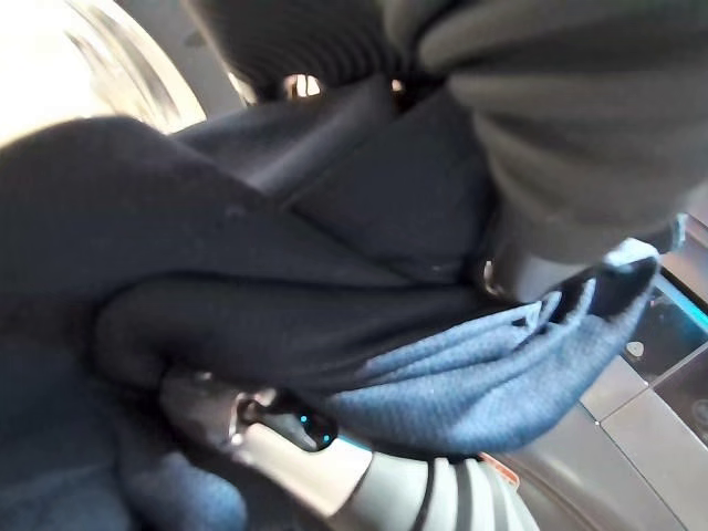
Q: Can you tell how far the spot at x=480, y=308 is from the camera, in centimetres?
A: about 8.9 cm
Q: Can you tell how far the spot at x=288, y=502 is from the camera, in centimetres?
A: about 8.6 cm
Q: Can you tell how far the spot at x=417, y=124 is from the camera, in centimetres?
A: about 8.1 cm
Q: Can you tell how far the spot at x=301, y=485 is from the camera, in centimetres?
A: about 8.0 cm
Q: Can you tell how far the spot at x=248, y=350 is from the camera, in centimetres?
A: about 7.8 cm
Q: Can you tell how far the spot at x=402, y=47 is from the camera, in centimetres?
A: about 6.0 cm
